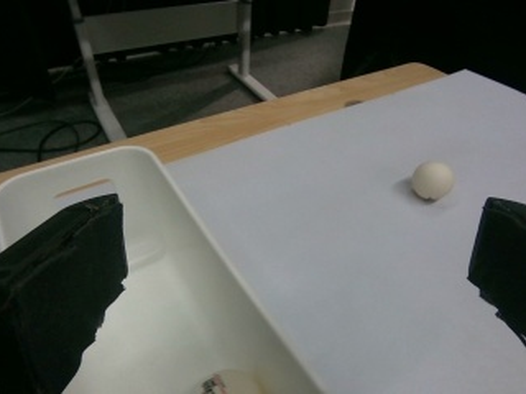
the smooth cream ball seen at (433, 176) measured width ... 0.038 m.
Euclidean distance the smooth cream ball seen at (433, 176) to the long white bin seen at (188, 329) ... 0.266 m.
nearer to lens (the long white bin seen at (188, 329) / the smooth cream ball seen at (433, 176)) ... The long white bin.
